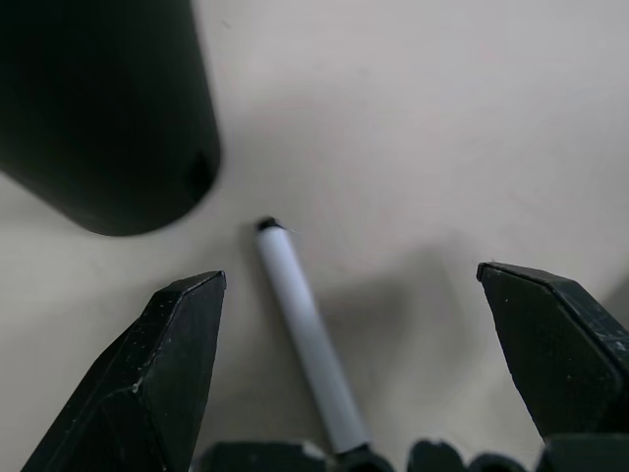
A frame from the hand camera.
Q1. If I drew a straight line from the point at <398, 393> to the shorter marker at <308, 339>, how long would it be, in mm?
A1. 30 millimeters

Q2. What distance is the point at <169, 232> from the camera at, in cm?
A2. About 12.9 centimeters.

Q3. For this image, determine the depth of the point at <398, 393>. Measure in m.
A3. Maybe 0.111 meters.

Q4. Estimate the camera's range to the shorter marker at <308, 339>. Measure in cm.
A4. Around 11.6 centimeters.

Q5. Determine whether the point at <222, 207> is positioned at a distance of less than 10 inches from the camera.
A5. yes

